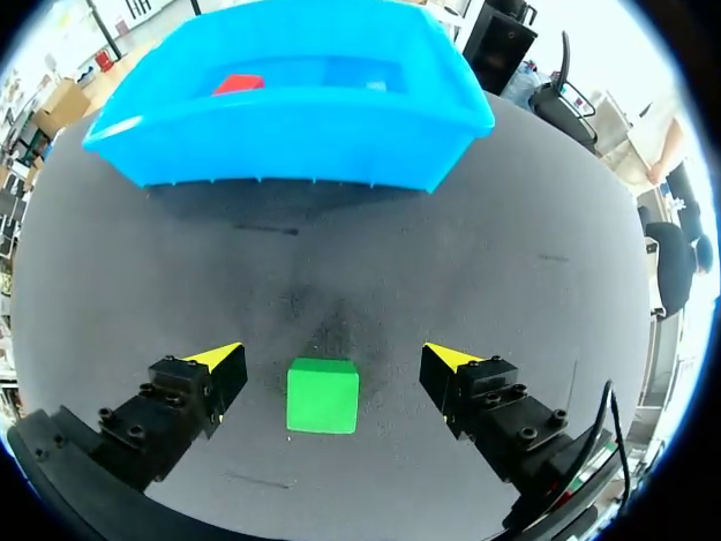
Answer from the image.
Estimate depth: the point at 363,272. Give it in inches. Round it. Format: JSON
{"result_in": 5}
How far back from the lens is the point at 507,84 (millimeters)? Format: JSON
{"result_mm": 954}
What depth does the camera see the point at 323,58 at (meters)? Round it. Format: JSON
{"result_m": 0.16}
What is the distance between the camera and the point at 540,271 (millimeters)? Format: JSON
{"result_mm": 140}
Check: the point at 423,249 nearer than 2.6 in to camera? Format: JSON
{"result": false}
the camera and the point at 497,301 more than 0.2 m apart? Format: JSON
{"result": false}
